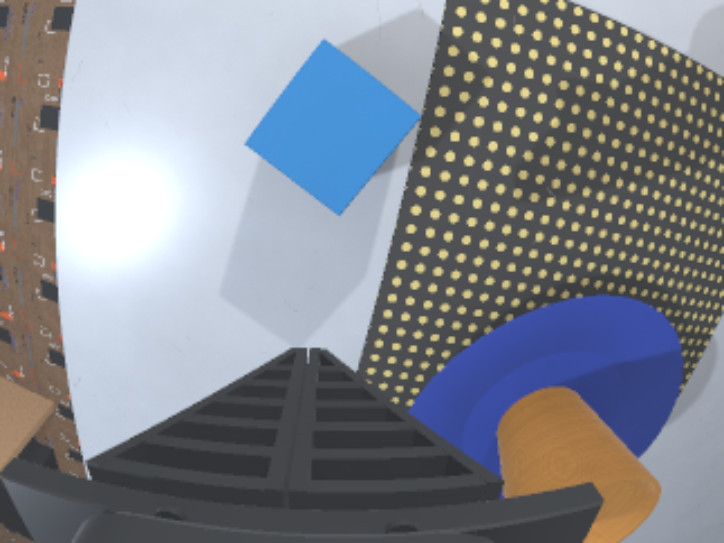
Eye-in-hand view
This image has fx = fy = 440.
Operator: closest to fingertips? the plate at (563, 353) / the point at (462, 52)
Answer in a sentence.
Robot: Between the plate at (563, 353) and the point at (462, 52), the end effector is closest to the point at (462, 52).
Operator: up or down in the picture so the gripper points at the block at (332, 126)
Answer in a sentence.
Robot: Going by the hand-eye camera, the hand must shift toward the block at (332, 126) up.
Operator: quick check: the cup at (570, 454) left or right of the tool tip
Answer in a sentence.
Robot: Aligning the TCP with the cup at (570, 454) requires a shift to the right.
Operator: Which way in the onboard image, up or down, gets the tool pointing at the cup at (570, 454)? Answer in a sentence.
Robot: As shown by the wrist cam, the gripper reaches the cup at (570, 454) in aim by moving down.
Operator: Does the point at (411, 330) sit on the left-hand side of the gripper in this picture?
Robot: No
